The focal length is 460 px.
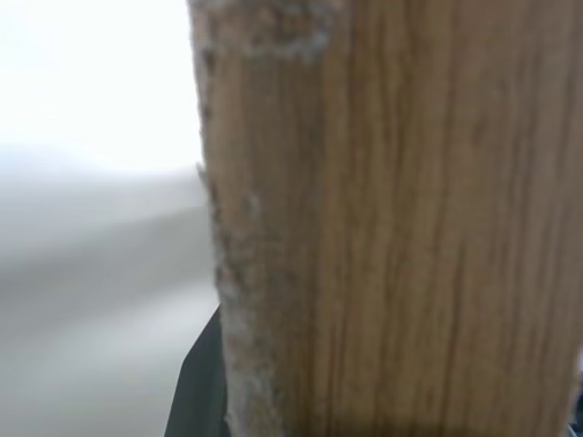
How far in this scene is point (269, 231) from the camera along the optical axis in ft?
0.155

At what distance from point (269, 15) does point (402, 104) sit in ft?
0.047

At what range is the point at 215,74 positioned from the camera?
4.2cm

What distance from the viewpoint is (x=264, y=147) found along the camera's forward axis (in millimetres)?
45

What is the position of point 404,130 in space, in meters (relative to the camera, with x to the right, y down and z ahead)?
(0.010, -0.008, 0.042)

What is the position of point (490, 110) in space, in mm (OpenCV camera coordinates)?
(18, -10, 42)

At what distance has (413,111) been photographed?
0.042 meters

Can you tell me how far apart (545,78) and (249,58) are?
0.027 metres

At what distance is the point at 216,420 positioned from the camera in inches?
2.36

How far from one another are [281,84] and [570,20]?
1.00 inches

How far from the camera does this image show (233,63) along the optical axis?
0.042m

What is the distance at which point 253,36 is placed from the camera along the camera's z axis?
4.2 centimetres

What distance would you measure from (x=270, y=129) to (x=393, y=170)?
12 millimetres

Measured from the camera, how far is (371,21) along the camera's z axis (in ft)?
0.132

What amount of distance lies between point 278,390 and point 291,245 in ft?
0.060

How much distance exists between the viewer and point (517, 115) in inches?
1.65

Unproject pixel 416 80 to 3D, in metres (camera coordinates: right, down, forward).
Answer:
(0.011, -0.012, 0.041)
